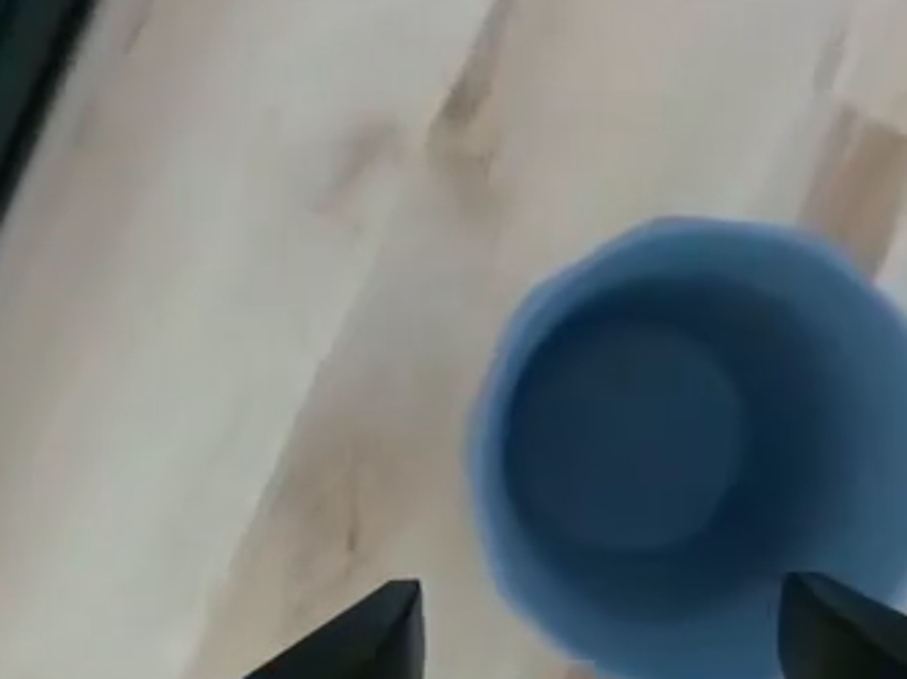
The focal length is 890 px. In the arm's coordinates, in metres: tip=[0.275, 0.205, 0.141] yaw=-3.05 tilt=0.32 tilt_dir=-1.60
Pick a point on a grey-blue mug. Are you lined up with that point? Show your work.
Grey-blue mug: at (711, 453)
Going straight down, the gripper lands at: (534, 513)
Gap right in the image ≈ 0.051 m
Gap up in the image ≈ 0.017 m
Image right, in the arm's axes = (cos(yaw), sin(yaw)) = (cos(-3.05), sin(-3.05)) = (-0.996, -0.091)
Image up, in the arm's axes = (-sin(yaw), cos(yaw)) = (0.091, -0.996)
Move = gap right × image right + gap up × image up = 0.051 × (-0.996, -0.091) + 0.017 × (0.091, -0.996) = (-0.049, -0.022) m
Target = tip + move = (0.275, 0.205) + (-0.049, -0.022) = (0.226, 0.183) m
Distance to move = √((-0.049)² + (-0.022)²) = 0.054 m
Lined up (within 0.02 m)? 0.054 ≥ 0.02, so no
